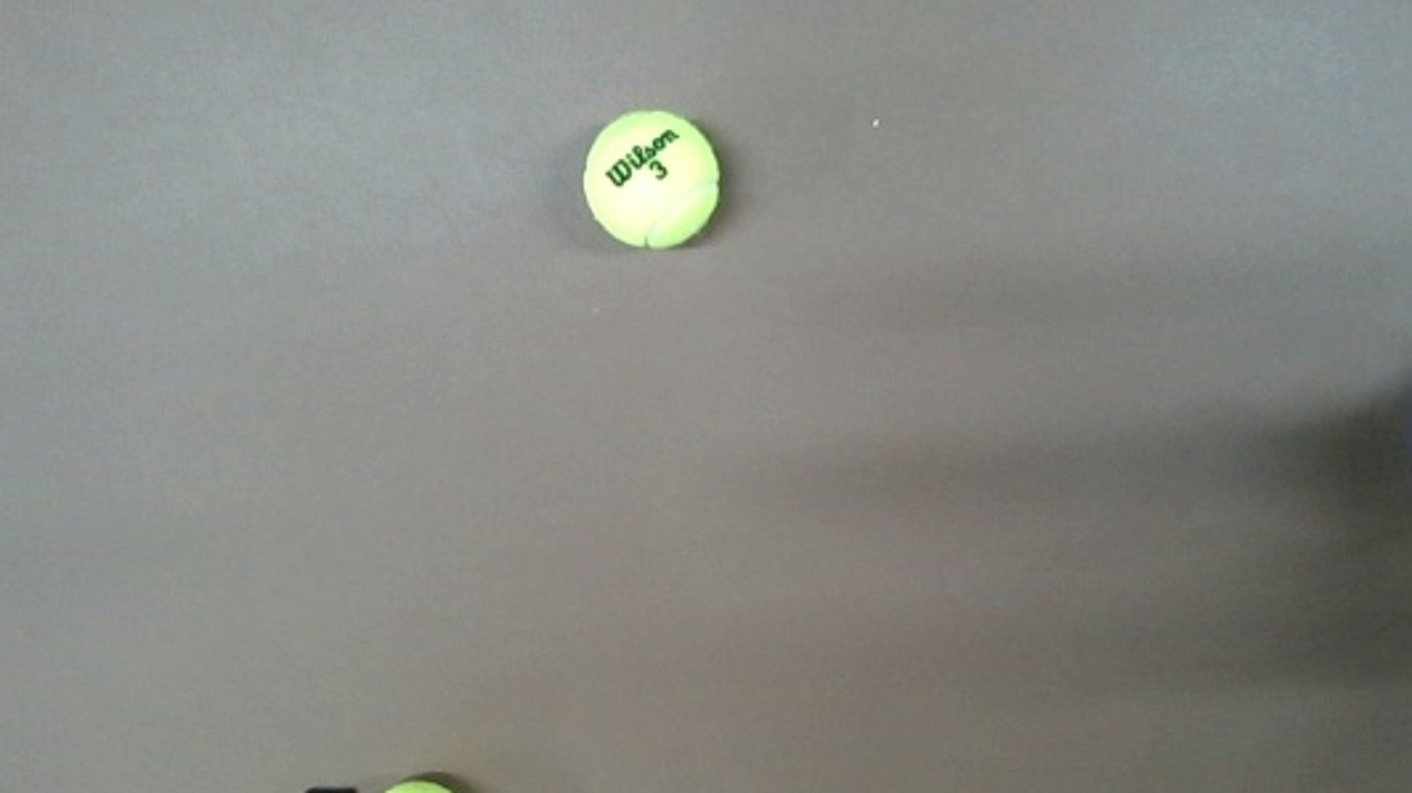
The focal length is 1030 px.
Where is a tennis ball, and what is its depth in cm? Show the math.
Pixel: (654, 179)
Opposite edges: (651, 112), (651, 247)
Apparent size = 247 - 112 = 135 px
True size: about 6.6 cm
Depth = focal length * true size / apparent size = 1030 * 6.6 / 135 = 50.4 cm
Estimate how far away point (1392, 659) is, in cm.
63.2
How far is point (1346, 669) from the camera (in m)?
0.634
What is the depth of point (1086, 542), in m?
0.614
